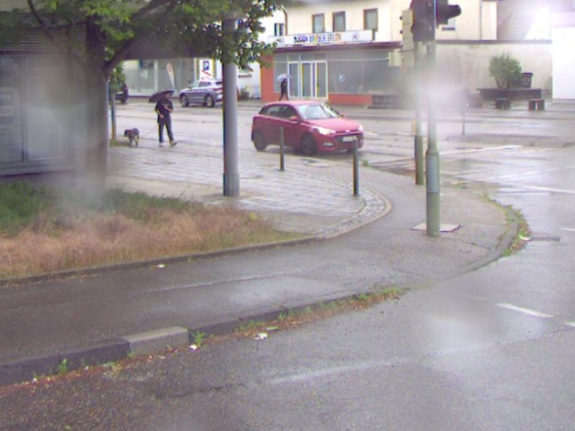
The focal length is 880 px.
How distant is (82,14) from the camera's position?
30.1 ft

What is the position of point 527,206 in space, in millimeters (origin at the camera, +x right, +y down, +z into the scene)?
(3704, -171, 14352)

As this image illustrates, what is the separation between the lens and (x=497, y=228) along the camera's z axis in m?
11.4

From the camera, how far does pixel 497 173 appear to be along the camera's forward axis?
18.9 meters

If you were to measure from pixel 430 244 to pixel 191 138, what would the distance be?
18524 mm

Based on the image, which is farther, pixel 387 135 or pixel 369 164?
pixel 387 135

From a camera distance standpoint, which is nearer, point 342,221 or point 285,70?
point 342,221

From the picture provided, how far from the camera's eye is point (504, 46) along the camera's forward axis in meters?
52.6

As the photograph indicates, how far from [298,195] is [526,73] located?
4301 cm

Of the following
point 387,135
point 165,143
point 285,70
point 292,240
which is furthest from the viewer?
point 285,70

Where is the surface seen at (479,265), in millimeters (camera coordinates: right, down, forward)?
(1913, 470, 9331)

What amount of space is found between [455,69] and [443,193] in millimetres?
36522

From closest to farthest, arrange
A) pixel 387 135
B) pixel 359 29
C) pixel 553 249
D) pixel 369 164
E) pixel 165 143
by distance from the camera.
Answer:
pixel 553 249 → pixel 369 164 → pixel 165 143 → pixel 387 135 → pixel 359 29

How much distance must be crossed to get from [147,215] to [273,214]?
198 centimetres

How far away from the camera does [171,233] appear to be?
8613 mm

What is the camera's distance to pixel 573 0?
147 ft

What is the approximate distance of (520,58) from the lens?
53774 millimetres

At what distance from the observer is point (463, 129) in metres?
28.2

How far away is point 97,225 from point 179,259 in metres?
0.92

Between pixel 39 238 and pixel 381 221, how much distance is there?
17.7ft

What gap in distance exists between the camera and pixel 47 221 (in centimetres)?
812

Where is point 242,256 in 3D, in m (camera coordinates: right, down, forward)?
(-0.45, 0.38, 8.53)

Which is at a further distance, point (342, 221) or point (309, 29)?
point (309, 29)
